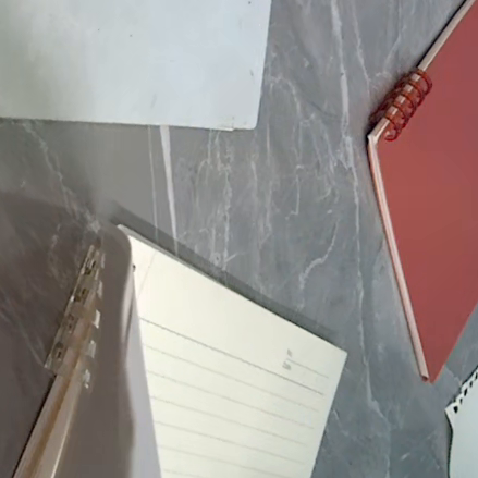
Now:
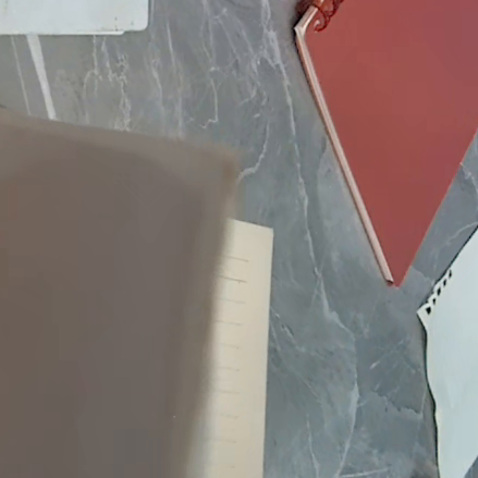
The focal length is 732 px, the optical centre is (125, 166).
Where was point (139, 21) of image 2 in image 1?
[250, 121]
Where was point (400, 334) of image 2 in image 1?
[429, 429]
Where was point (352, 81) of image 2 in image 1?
[410, 187]
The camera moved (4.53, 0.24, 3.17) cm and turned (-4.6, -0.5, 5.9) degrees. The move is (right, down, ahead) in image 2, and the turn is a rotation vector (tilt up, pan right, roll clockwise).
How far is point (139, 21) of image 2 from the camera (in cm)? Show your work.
In image 1: (250, 121)
Lens distortion: small, but non-square pixels can throw off triangulation
Depth ≈ 26.6 cm
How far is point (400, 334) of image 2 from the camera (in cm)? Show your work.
In image 1: (429, 429)
Lens distortion: small, but non-square pixels can throw off triangulation
Depth ≈ 45.9 cm
